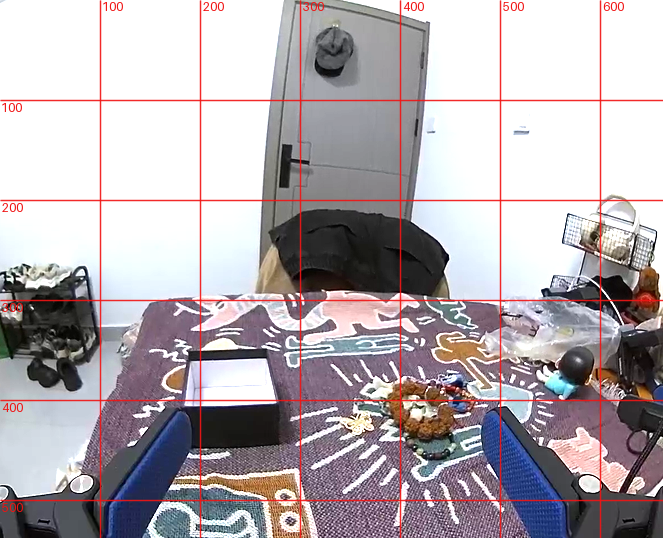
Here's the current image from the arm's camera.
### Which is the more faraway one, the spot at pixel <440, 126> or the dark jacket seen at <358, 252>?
spot at pixel <440, 126>

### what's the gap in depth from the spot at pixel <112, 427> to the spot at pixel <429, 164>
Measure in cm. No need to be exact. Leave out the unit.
155

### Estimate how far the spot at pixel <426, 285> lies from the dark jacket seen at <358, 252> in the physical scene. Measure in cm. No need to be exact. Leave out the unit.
20

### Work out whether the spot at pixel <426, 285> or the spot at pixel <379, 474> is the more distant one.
spot at pixel <426, 285>

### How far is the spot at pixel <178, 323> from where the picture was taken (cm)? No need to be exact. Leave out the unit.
58

